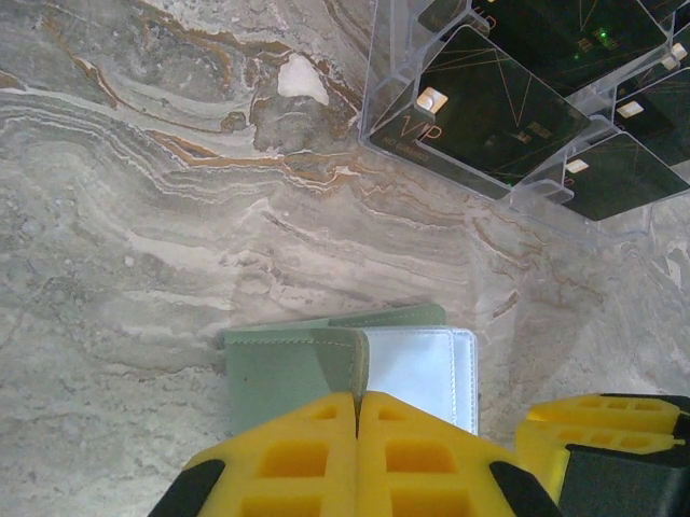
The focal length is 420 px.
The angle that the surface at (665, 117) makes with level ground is 75°.
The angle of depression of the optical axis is 56°.
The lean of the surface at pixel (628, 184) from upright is 12°.
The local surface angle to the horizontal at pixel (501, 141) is 56°.
